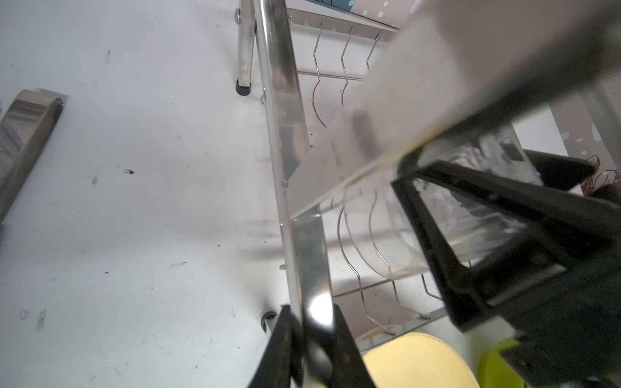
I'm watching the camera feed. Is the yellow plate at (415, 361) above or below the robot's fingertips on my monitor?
Below.

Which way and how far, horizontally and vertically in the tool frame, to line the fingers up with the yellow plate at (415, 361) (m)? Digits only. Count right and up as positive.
[0.101, -0.140]

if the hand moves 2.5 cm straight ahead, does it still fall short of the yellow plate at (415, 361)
Yes.

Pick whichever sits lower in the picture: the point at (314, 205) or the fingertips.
The fingertips.

